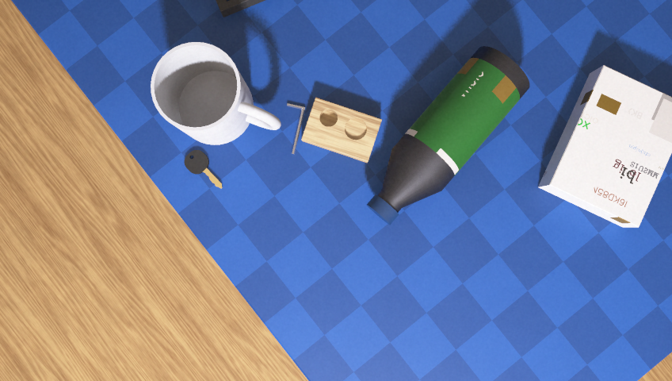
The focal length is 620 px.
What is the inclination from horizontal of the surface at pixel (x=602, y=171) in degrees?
0

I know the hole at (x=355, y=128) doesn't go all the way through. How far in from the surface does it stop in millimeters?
4

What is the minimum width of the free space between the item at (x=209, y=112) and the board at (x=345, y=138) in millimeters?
29

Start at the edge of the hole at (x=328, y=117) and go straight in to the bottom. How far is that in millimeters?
12

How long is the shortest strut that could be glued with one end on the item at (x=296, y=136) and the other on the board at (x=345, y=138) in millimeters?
4

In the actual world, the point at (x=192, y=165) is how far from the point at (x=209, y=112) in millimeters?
56

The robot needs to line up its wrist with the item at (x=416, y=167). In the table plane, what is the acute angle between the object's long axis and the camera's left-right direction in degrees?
49

